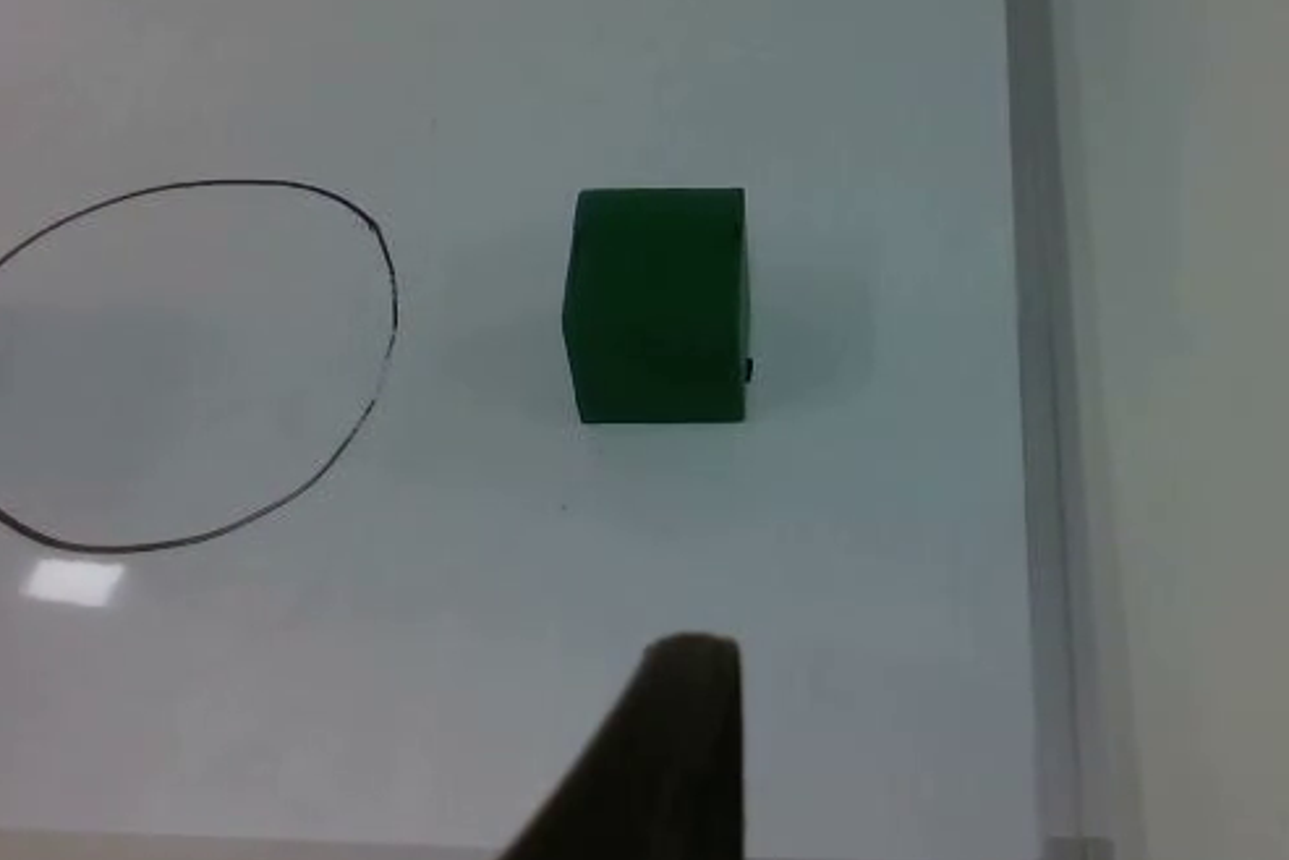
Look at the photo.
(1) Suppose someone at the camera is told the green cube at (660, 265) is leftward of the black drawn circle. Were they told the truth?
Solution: no
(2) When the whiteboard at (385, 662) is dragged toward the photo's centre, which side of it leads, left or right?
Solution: right
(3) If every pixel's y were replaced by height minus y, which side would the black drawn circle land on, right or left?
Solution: left
